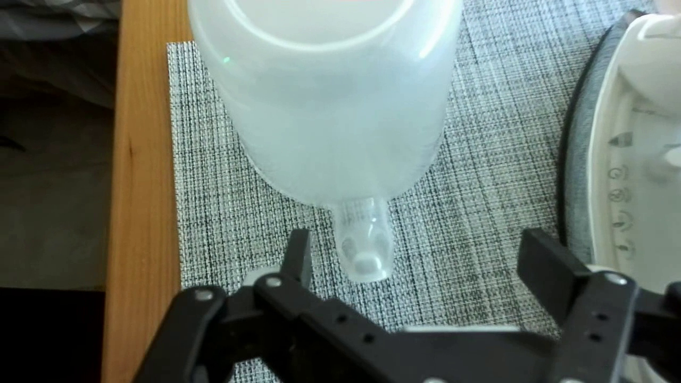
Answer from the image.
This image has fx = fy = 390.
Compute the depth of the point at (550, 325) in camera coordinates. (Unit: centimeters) 20.9 centimeters
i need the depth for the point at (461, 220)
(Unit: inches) 8.9 inches
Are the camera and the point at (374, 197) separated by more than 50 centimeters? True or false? False
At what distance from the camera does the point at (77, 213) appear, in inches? 33.6 inches
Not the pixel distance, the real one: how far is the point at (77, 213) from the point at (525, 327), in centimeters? 93.7 centimeters
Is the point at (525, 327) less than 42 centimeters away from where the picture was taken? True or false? True
